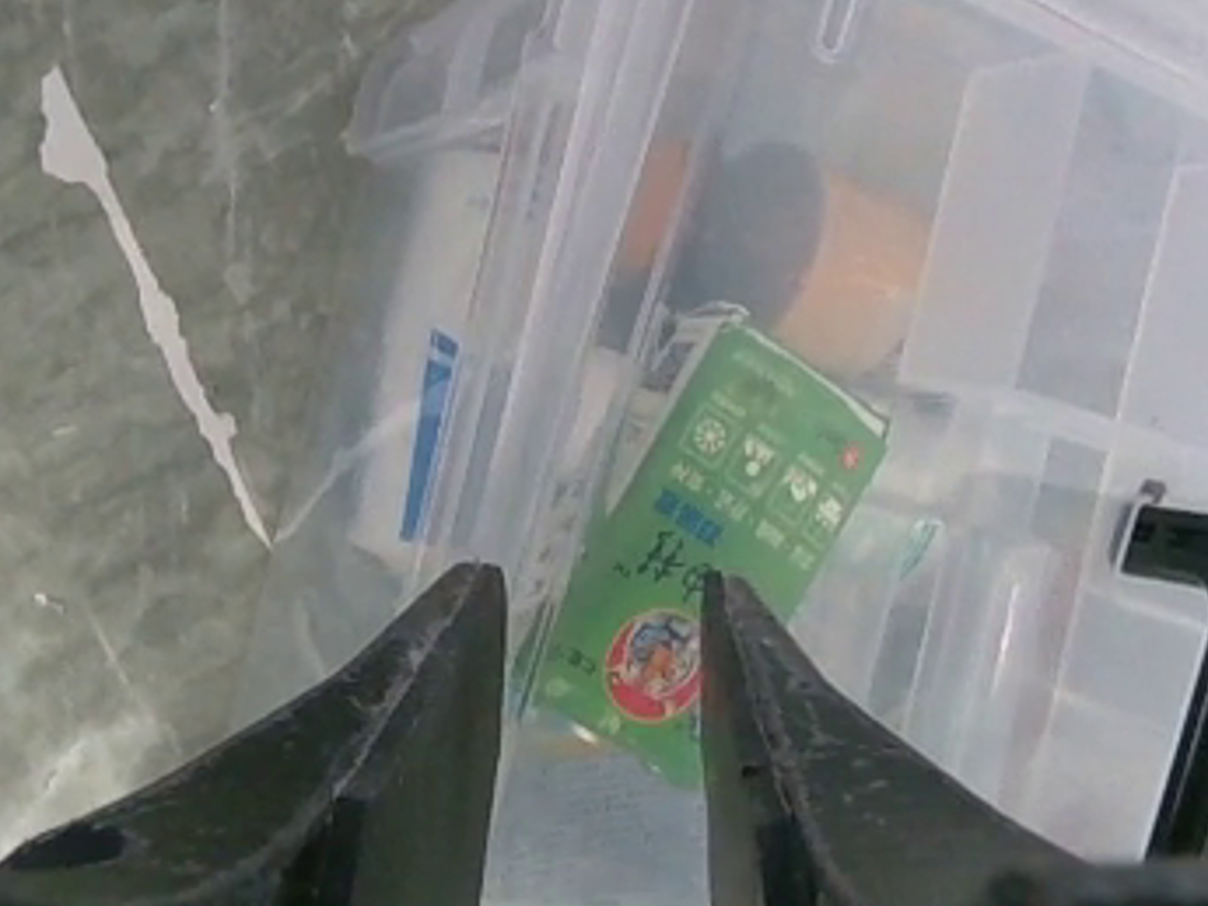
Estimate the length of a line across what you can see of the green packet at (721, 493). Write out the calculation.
True size ≈ 5.6 cm
Edge pixels: (586, 727), (798, 360)
Apparent size = √((798 − 586)² + (727 − 360)²) = 424 px
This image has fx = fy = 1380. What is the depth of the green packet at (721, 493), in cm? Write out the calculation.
Distance from the camera = focal length × true size ÷ apparent size = 1380 × 5.6 ÷ 424 = 18.2 cm
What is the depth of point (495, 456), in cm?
16.3
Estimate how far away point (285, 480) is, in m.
0.280
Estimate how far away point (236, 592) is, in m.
0.277
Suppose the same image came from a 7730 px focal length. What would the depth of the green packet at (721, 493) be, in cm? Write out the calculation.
Distance from the camera = focal length × true size ÷ apparent size = 7730 × 5.6 ÷ 424 = 102.1 cm
